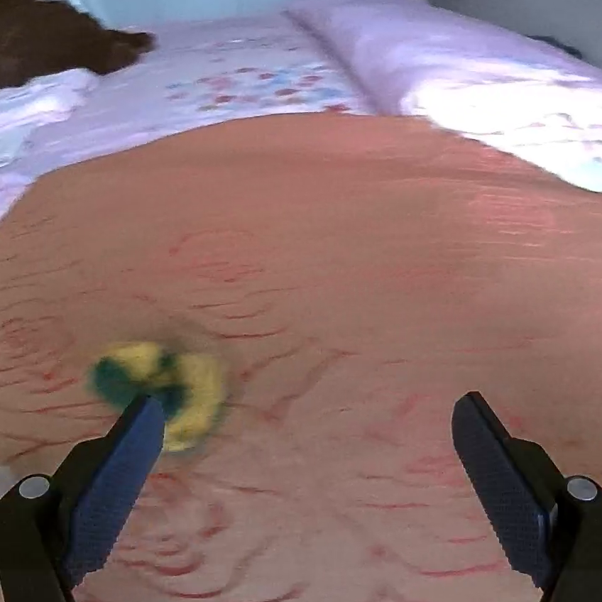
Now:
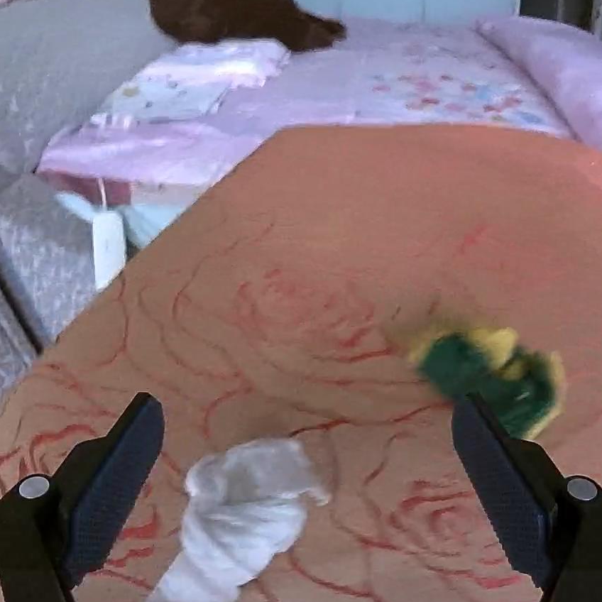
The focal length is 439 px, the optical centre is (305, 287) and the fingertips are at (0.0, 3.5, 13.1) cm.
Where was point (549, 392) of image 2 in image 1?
[186, 394]
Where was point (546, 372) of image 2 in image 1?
[184, 375]
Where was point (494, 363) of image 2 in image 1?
[136, 374]
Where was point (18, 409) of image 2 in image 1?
out of view
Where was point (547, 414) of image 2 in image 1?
[180, 416]
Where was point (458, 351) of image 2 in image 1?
[108, 368]
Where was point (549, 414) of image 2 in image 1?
[183, 416]
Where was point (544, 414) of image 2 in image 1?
[175, 416]
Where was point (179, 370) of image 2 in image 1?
out of view
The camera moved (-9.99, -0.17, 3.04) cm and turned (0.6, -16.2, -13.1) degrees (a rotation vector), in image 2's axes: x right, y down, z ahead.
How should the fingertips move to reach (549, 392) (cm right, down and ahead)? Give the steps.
Same point in image 1: (186, 394)
Lens distortion: too large to triangulate
Depth by eye ≈ 14.2 cm
Right of the camera ≈ 9.1 cm
Down from the camera ≈ 3.9 cm
From the fingertips = (right, down, depth) - fingertips = (9.1, 3.9, 14.2) - (0.0, 3.5, 13.1) = (9.1, 0.4, 1.1) cm
Is that point where the fingertips would close? no
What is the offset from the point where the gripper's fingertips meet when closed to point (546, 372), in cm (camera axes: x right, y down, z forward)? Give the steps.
Same point in image 1: (184, 375)
Lens distortion: too large to triangulate
Depth by eye ≈ 14.8 cm
Right of the camera ≈ 9.2 cm
Down from the camera ≈ 3.2 cm
From the fingertips = (right, down, depth) - fingertips = (9.2, 3.2, 14.8) - (0.0, 3.5, 13.1) = (9.2, -0.3, 1.7) cm
Is that point where the fingertips would close? no
